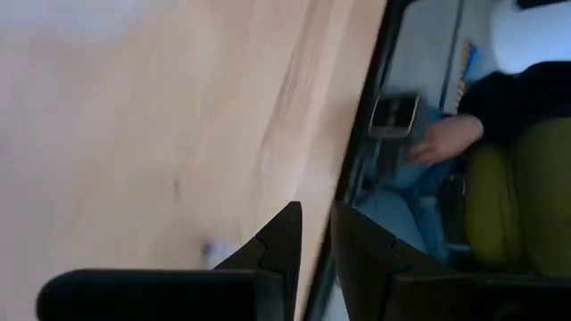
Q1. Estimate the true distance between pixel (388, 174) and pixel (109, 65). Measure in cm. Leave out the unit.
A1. 24.4

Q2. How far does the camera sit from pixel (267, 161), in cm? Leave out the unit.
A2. 23.9

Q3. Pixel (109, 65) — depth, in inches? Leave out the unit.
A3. 6.6

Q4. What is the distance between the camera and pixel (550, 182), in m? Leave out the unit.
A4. 0.463

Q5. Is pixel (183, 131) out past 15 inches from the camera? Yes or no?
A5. No.

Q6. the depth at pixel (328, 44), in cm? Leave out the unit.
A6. 27.9

